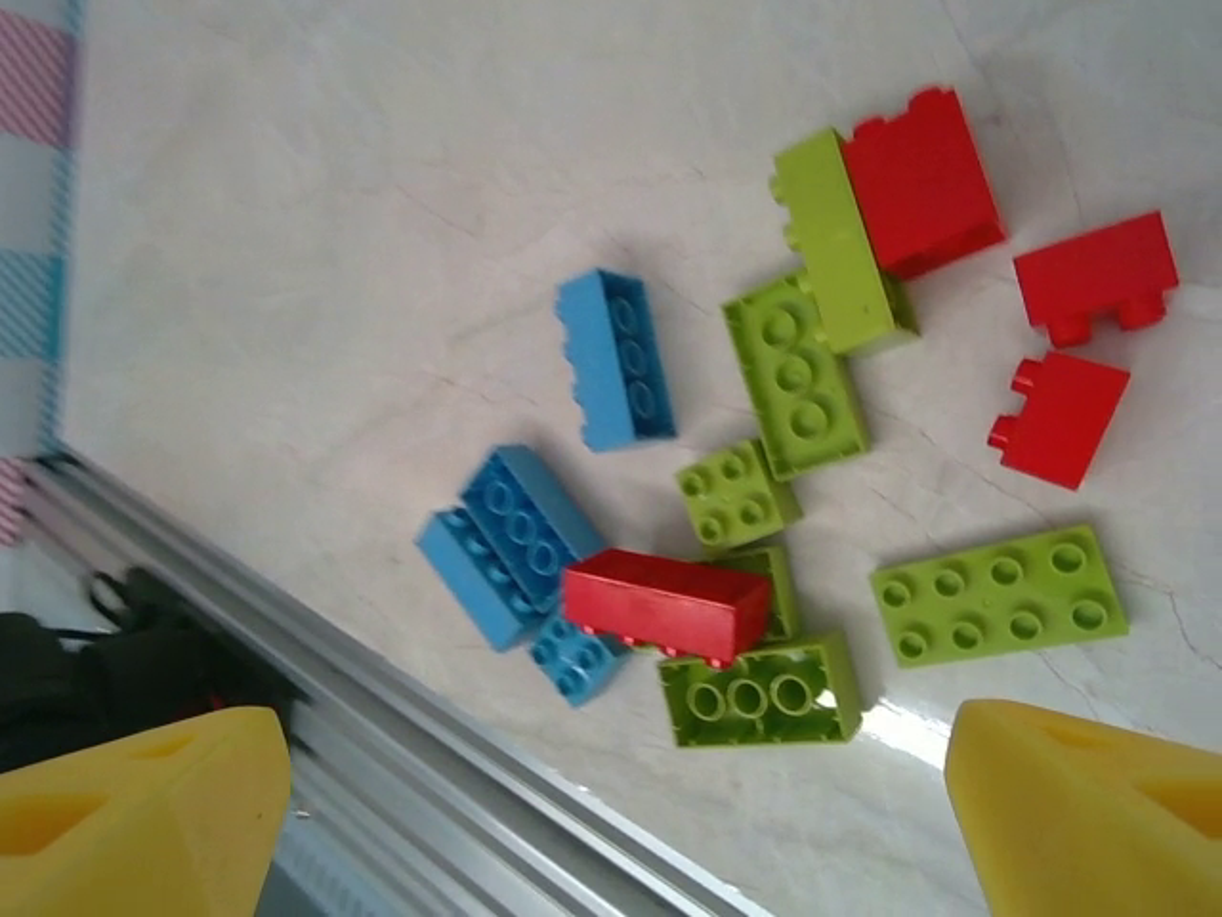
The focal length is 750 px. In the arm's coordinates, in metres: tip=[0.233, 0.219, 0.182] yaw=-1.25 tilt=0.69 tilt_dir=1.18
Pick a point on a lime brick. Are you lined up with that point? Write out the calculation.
Lime brick: at (1024, 593)
Where the gripper would land if it went straight down: (901, 553)
Offset right in the image: about 0.036 m
Offset up in the image: about -0.008 m
Image right, in the arm's axes = (cos(yaw), sin(yaw)) = (cos(-1.25), sin(-1.25)) = (0.315, -0.949)
Image up, in the arm's axes = (-sin(yaw), cos(yaw)) = (0.949, 0.315)
Move = offset right * image right + offset up * image up = 0.036 * (0.315, -0.949) + (-0.008) * (0.949, 0.315) = (0.004, -0.037) m
New position = tip + move = (0.233, 0.219) + (0.004, -0.037) = (0.237, 0.182) m
Distance to move = sqrt(0.004^2 + (-0.037)^2) = 0.037 m
Lined up (within 0.02 m)? 0.037 >= 0.02, so no
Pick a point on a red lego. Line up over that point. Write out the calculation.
Red lego: at (1114, 268)
Where the gripper would land if it went straight down: (901, 553)
Offset right in the image: about 0.057 m
Offset up in the image: about 0.078 m
Image right, in the arm's axes = (cos(yaw), sin(yaw)) = (cos(-1.25), sin(-1.25)) = (0.315, -0.949)
Image up, in the arm's axes = (-sin(yaw), cos(yaw)) = (0.949, 0.315)
Move = offset right * image right + offset up * image up = 0.057 * (0.315, -0.949) + 0.078 * (0.949, 0.315) = (0.092, -0.030) m
New position = tip + move = (0.233, 0.219) + (0.092, -0.030) = (0.325, 0.189) m
Distance to move = sqrt(0.092^2 + (-0.030)^2) = 0.097 m
Already lined up (within 0.02 m)? 0.097 >= 0.02, so no
